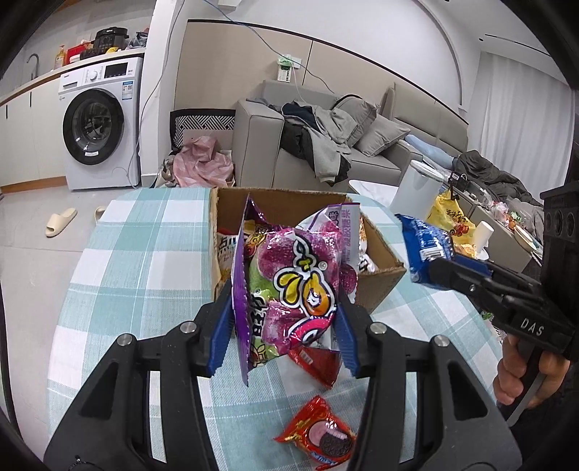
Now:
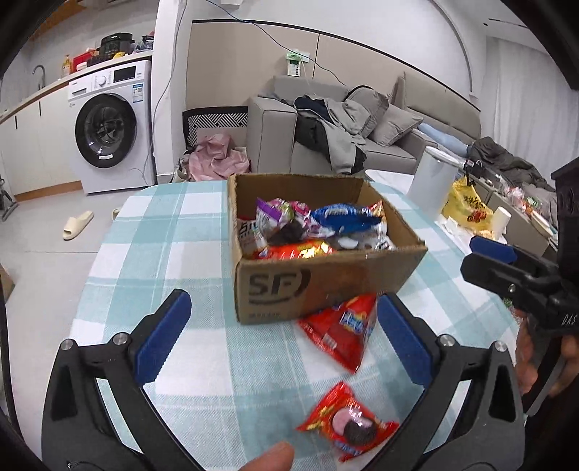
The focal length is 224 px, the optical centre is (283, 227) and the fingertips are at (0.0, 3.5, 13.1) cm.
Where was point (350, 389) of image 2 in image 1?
[326, 403]
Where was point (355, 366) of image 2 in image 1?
[331, 381]
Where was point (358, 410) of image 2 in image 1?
[334, 423]
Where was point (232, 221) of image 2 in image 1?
[212, 236]
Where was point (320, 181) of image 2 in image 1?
[302, 197]
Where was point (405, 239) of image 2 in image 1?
[385, 258]
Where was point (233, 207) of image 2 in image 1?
[213, 222]
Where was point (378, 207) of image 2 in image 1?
[359, 225]
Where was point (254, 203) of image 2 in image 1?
[234, 219]
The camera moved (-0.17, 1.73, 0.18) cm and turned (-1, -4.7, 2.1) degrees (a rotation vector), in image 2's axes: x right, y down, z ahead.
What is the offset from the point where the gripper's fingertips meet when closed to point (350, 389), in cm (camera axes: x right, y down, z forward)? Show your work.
Match in image 1: (326, 403)
Lens distortion: too large to triangulate
Estimated depth: about 19.3 cm
Right of the camera: about 7.5 cm
Down from the camera: about 18.1 cm
Offset = (right, down, depth) - fingertips = (7.5, 18.1, 19.3) - (0.0, 3.5, 13.1) = (7.5, 14.6, 6.2) cm
Is that point where the fingertips would close? no
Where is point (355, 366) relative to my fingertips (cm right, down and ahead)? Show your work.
Match in image 1: (331, 381)
Lens distortion: too large to triangulate
Estimated depth: about 22.3 cm
Right of the camera: about 8.8 cm
Down from the camera: about 16.9 cm
Offset = (right, down, depth) - fingertips = (8.8, 16.9, 22.3) - (0.0, 3.5, 13.1) = (8.8, 13.4, 9.2) cm
Is that point where the fingertips would close? no
